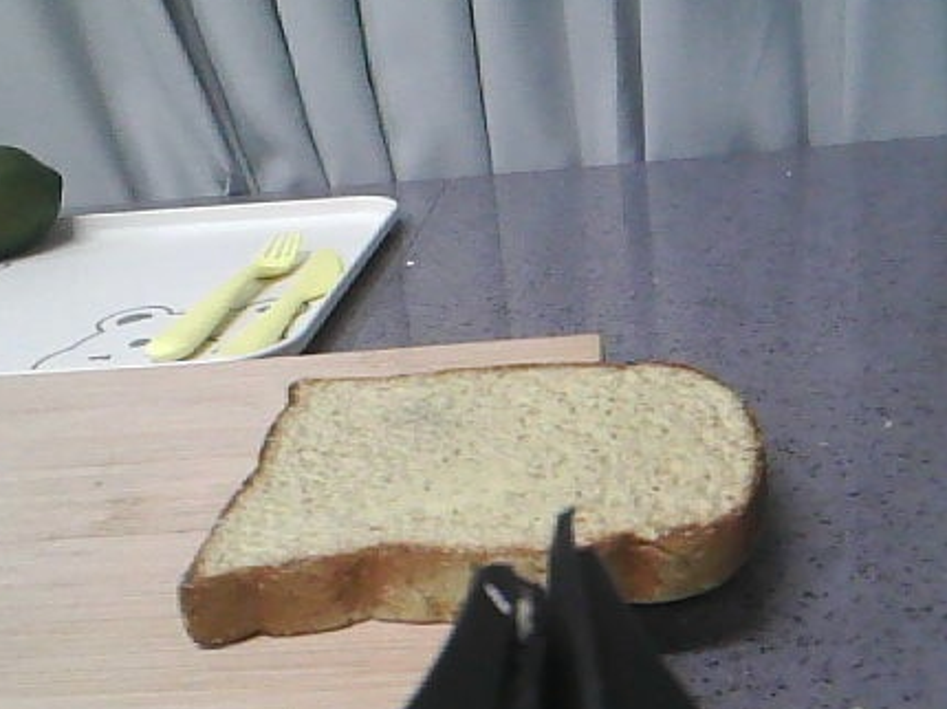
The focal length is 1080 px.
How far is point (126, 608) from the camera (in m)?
0.277
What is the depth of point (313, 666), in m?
0.248
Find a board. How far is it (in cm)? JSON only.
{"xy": [25, 637], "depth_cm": 26.9}
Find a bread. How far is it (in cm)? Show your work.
Pixel: (483, 483)
Edges: (219, 517), (765, 462)
Size in the image = sqrt((765 - 219)**2 + (517 - 462)**2) = 549 px
Real size ~ 14.0 cm
Depth = focal length * real size / size in the image = 1080 * 14.0 / 549 = 27.5 cm
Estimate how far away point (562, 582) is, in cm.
10.6
